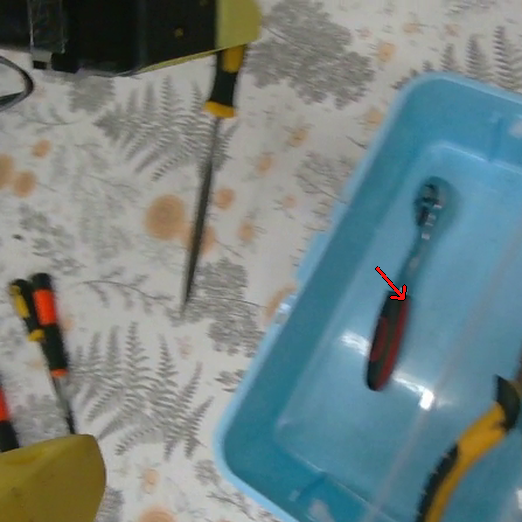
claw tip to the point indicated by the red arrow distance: 8.4 inches
